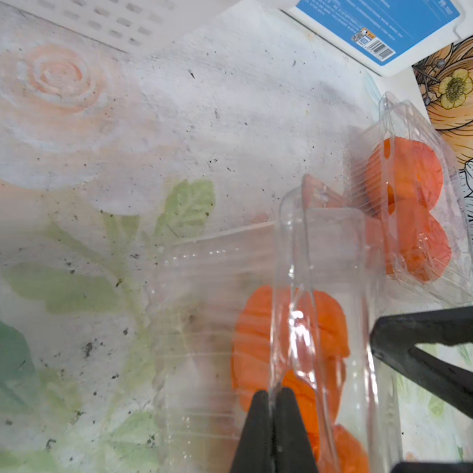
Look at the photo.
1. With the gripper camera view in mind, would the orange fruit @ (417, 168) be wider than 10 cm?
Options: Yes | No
No
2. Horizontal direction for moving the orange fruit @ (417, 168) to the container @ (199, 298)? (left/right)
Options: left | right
left
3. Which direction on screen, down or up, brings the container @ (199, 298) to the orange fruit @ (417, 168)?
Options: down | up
up
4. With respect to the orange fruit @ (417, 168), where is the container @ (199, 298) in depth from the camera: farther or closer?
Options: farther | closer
closer
